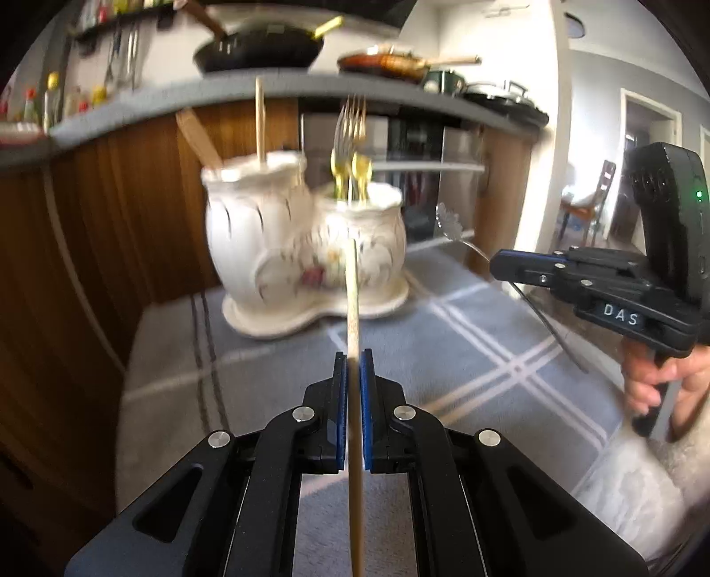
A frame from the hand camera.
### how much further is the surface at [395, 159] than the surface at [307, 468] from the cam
It's 49.7 cm deeper.

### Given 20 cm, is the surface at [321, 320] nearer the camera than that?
no

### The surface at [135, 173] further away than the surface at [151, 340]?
yes

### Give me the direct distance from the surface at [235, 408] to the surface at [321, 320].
approx 12.3 cm

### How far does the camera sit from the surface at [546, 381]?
Approximately 19.2 cm.

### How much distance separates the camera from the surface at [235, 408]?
I'd estimate 17.7 cm.

